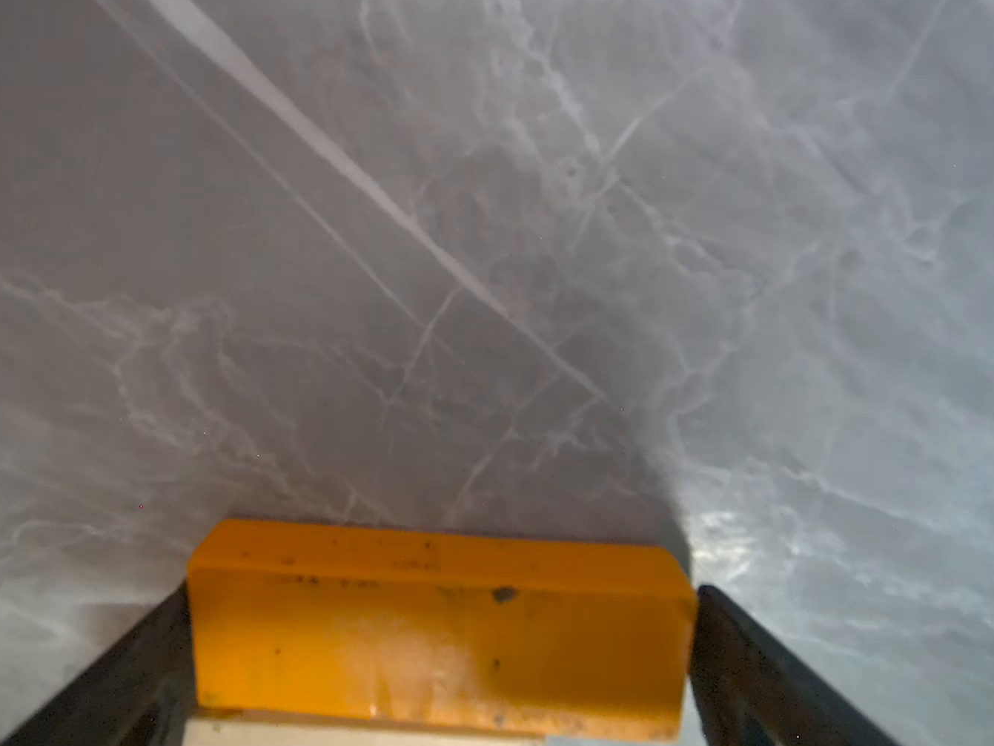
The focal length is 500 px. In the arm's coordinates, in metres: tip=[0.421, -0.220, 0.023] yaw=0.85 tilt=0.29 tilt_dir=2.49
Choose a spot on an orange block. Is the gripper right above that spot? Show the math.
Orange block: at (438, 637)
Going straight down, the gripper lands at: (449, 616)
Offset right in the image ≈ -0.002 m
Offset up in the image ≈ 0.004 m
Image right, in the arm's axes = (cos(yaw), sin(yaw)) = (cos(0.85), sin(0.85)) = (0.660, 0.751)
Image up, in the arm's axes = (-sin(yaw), cos(yaw)) = (-0.751, 0.660)
Move = offset right × image right + offset up × image up = -0.002 × (0.660, 0.751) + 0.004 × (-0.751, 0.660) = (-0.004, 0.001) m
Target = tip + move = (0.421, -0.220) + (-0.004, 0.001) = (0.417, -0.219) m
Length of the move = √((-0.004)² + 0.001²) = 0.004 m
Lined up (within 0.02 m)? 0.004 < 0.02, so yes
